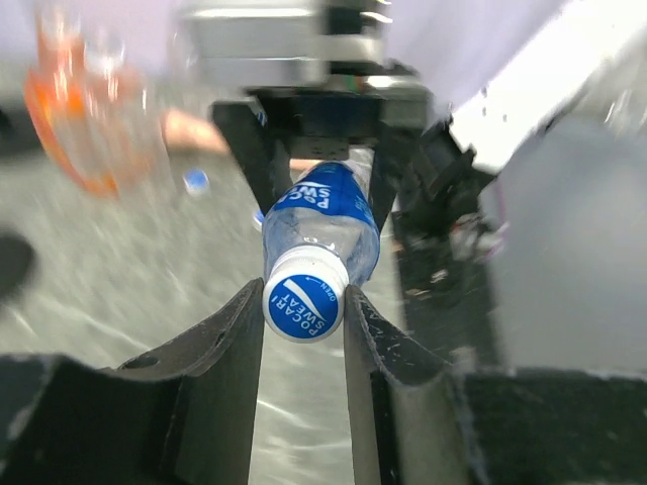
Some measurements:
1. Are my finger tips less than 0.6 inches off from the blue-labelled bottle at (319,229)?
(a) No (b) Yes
(a)
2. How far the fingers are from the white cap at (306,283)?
0.6 inches
